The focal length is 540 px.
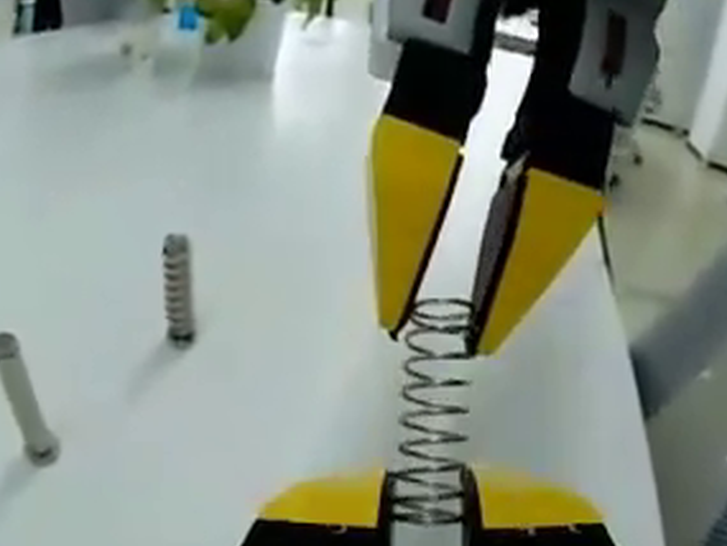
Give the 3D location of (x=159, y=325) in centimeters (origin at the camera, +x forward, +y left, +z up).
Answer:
(27.0, 10.8, -2.9)

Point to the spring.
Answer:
(429, 412)

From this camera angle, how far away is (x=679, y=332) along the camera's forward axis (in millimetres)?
279

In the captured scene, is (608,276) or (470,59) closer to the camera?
(470,59)

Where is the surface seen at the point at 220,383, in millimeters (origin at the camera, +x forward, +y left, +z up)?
(242, 67, -52)

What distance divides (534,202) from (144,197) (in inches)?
13.71

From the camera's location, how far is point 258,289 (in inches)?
12.31

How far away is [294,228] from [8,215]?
0.726ft

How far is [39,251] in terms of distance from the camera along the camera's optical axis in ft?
1.005

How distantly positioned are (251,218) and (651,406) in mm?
302

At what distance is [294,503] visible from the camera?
94mm

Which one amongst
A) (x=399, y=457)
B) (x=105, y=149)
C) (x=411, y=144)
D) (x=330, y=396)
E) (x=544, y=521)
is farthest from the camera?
(x=105, y=149)

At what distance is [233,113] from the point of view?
611 mm

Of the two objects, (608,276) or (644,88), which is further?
(608,276)

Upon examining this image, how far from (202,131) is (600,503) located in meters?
0.506

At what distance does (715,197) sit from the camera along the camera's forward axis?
11.252 feet

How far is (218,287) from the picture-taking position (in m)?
0.309

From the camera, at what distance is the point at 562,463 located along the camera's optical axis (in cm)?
22.2
